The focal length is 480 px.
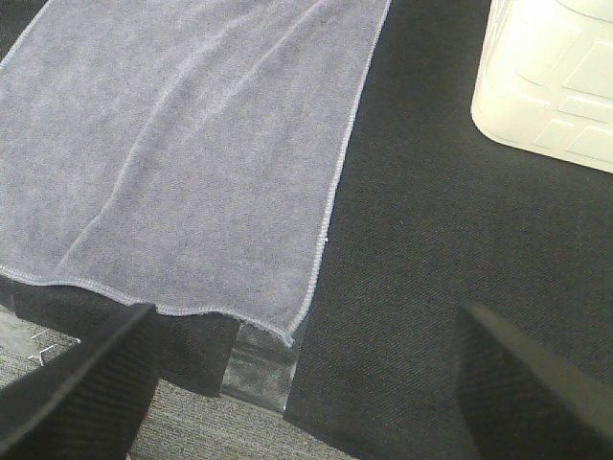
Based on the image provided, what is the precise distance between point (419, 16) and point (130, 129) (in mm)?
289

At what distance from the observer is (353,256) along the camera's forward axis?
0.35 m

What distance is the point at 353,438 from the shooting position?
0.31m

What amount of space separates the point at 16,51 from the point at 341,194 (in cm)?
31.4

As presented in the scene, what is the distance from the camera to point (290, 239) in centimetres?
35.9

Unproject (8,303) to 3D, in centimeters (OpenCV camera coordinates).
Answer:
(-20.5, 6.2, 33.2)

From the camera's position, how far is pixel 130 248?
0.35 m

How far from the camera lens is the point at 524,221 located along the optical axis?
1.224 feet

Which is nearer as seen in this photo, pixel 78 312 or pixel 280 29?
pixel 78 312

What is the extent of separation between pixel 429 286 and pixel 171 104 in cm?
25.7

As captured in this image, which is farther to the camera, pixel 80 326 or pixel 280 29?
pixel 280 29

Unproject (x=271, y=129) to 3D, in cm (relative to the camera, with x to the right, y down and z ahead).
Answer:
(-3.0, -7.0, 40.2)

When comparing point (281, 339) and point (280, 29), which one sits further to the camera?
point (280, 29)

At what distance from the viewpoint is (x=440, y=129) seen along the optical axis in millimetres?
408

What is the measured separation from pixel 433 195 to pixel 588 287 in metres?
0.13

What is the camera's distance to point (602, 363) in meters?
0.33

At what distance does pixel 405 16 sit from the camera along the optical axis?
46.5 cm

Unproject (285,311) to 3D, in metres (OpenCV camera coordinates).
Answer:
(-0.015, 0.069, 0.334)

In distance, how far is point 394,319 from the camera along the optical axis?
1.103ft

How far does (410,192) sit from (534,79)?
0.12 m

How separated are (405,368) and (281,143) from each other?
0.20 m
